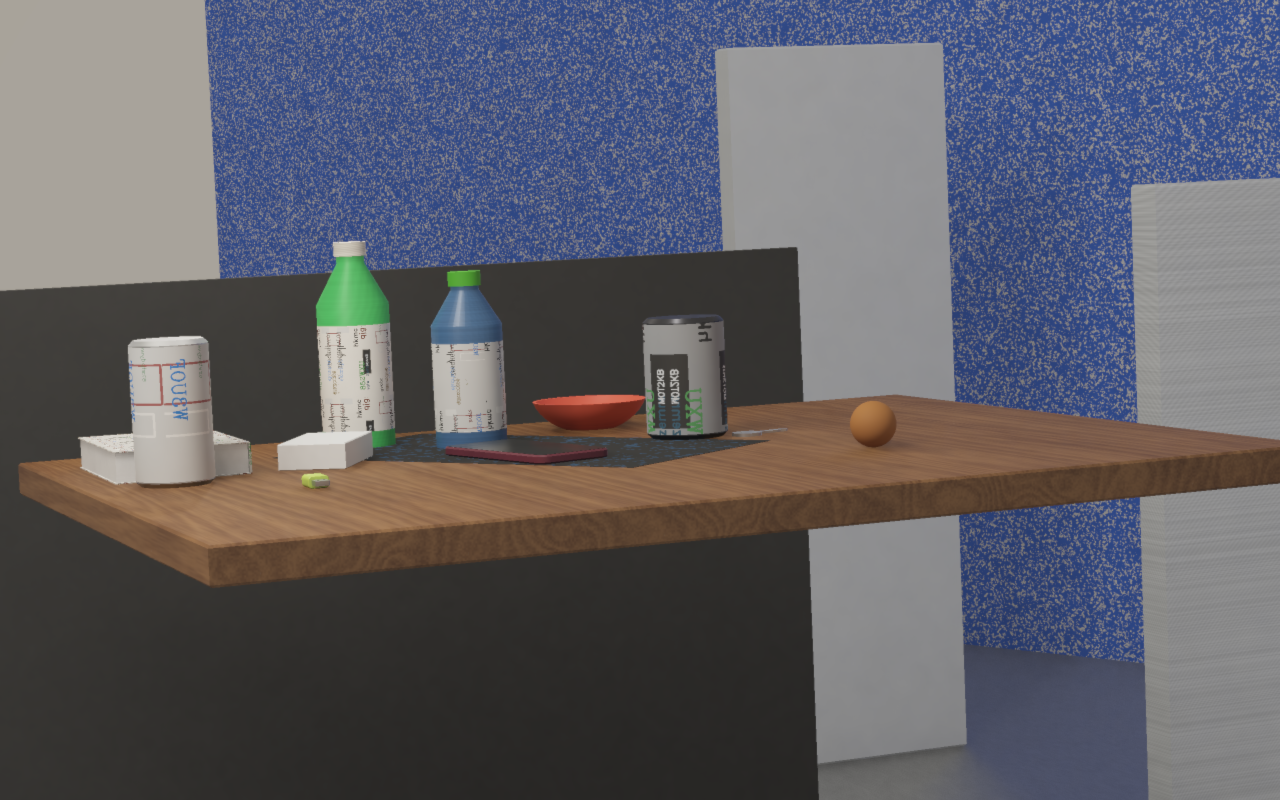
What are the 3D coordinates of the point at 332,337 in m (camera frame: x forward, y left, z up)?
(2.584, 0.284, 0.058)

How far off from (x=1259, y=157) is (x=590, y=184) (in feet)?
6.122

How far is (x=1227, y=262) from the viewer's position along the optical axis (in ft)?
13.362

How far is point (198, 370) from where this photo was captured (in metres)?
2.314

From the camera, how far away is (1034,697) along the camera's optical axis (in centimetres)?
549.4

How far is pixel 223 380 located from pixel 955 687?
2420 mm

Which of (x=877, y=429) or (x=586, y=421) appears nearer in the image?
(x=877, y=429)

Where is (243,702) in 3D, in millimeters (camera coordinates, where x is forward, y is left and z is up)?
(2944, 417, -318)

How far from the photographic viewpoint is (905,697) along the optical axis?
5012mm

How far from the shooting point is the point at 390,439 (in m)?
2.606

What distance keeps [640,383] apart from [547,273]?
16.4cm

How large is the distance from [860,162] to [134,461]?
274.8 cm

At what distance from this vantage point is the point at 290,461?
2.408 meters

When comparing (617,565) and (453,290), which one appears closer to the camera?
(453,290)

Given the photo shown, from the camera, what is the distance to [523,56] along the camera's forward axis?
6.936m

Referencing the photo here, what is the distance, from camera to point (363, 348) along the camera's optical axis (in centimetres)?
258.2

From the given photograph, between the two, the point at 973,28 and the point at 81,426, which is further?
the point at 973,28
